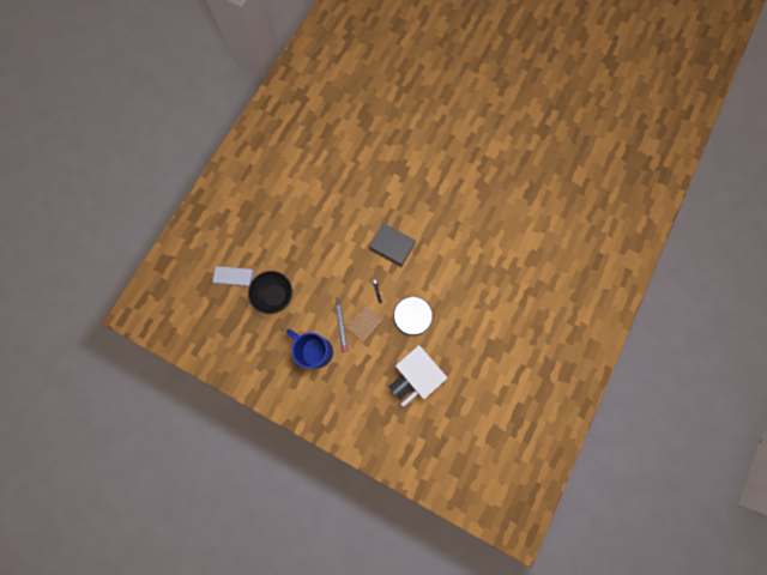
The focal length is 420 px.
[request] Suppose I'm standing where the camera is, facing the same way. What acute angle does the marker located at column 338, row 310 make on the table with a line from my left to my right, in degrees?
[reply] 80
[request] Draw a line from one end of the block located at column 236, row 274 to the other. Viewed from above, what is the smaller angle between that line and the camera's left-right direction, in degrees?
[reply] 5
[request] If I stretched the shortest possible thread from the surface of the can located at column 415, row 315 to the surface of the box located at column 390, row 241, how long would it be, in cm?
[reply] 7.4
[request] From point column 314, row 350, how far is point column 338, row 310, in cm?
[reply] 10.1
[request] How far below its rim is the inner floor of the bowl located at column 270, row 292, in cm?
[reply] 3.8
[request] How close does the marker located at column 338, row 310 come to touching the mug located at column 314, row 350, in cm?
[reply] 1.9
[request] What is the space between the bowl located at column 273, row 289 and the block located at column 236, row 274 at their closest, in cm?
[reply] 0.9
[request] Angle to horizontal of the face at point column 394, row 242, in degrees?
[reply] 0
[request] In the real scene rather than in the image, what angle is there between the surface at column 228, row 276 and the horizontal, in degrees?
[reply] 1
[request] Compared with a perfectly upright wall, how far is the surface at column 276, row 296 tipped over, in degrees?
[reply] 89
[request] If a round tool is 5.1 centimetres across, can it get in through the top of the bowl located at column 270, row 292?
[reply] Yes.
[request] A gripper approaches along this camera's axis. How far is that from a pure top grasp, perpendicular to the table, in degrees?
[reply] 11
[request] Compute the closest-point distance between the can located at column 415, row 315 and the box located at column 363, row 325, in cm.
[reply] 2.3
